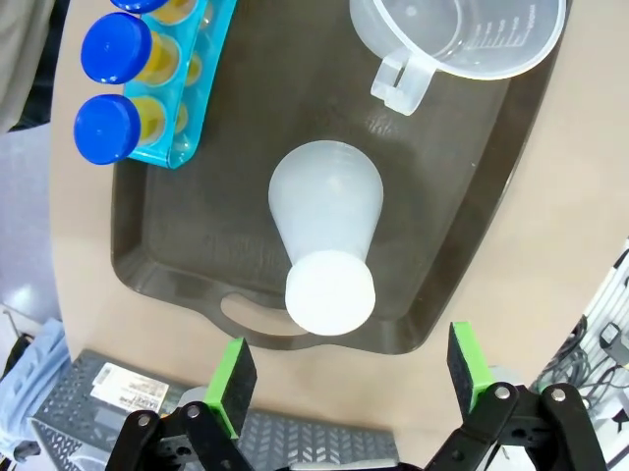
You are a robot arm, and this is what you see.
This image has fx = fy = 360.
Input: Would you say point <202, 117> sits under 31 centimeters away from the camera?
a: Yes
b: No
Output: a
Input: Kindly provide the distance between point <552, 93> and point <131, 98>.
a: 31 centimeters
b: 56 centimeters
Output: a
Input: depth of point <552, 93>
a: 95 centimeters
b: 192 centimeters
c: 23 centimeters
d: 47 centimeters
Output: c
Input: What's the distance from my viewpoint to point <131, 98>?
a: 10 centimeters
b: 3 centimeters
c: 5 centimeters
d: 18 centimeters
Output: d
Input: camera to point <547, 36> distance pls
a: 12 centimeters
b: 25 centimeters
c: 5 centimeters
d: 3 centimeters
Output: a
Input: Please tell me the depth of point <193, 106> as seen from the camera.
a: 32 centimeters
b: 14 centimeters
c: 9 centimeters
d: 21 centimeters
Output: d
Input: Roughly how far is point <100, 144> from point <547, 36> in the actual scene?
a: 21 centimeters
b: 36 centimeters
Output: a
